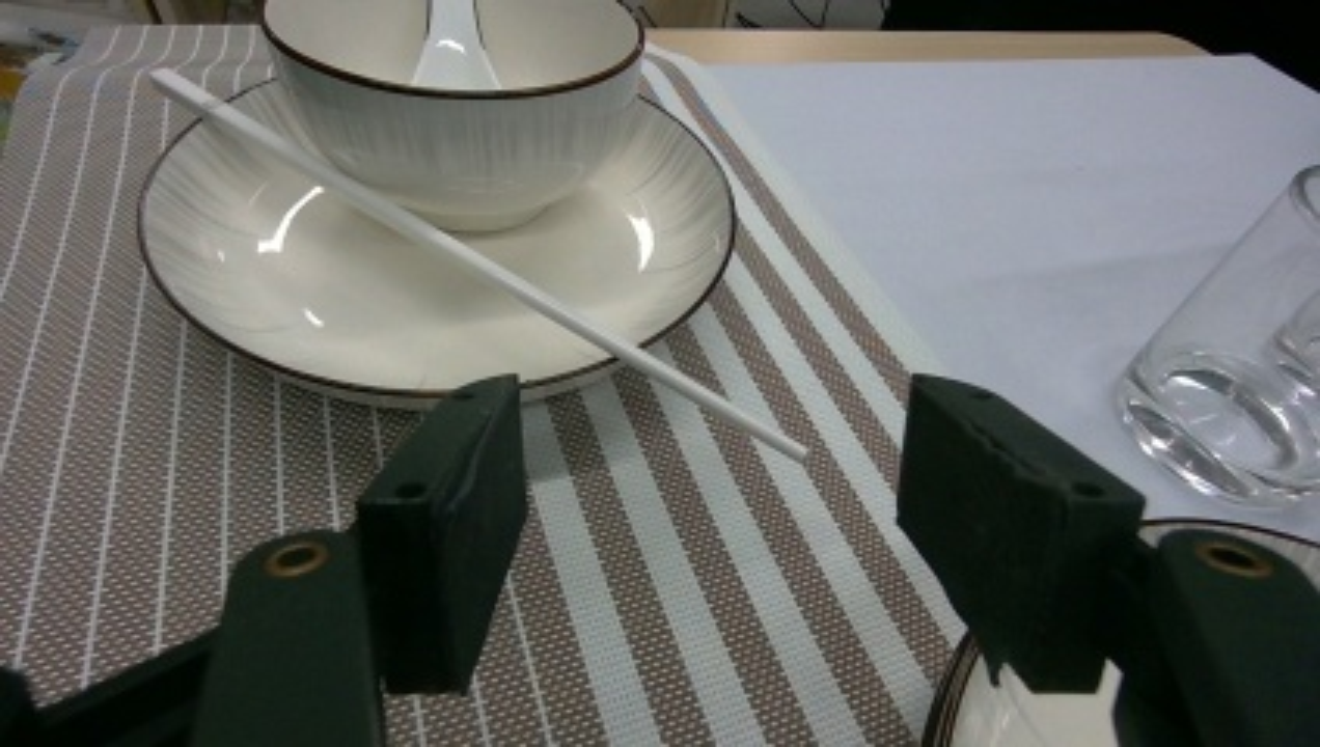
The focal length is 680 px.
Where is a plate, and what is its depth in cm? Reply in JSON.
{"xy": [982, 714], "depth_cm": 13.2}
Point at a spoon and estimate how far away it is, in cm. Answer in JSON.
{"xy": [456, 70], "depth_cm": 23.7}
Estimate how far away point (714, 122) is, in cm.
33.0
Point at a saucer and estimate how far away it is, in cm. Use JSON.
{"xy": [322, 297], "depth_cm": 21.4}
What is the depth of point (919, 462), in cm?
9.6
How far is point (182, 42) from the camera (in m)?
0.352
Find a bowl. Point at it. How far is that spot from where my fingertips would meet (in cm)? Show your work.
Where the fingertips would meet: pixel (715, 419), depth ≈ 11.4 cm
Bowl: pixel (474, 157), depth ≈ 18.6 cm
Forward = object depth − fingertip depth = 18.6 − 11.4 = 7.2 cm
Right of the fingertips ≈ -6.0 cm
Down from the fingertips ≈ -6.7 cm
Straight-line distance = √(forward² + right² + down²) = √(7.2² + (-6.0)² + (-6.7)²) = 11.5 cm
